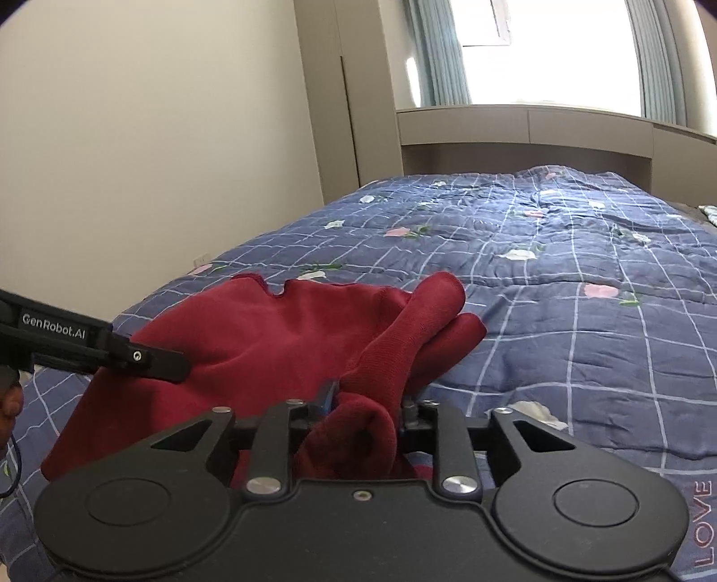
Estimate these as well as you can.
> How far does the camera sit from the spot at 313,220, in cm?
75 centimetres
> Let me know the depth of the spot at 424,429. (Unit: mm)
96 millimetres
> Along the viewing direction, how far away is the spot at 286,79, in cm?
156 centimetres
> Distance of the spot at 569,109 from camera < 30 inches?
no
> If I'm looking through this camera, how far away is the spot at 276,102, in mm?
1545 millimetres
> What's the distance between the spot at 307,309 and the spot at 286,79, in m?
1.89 metres
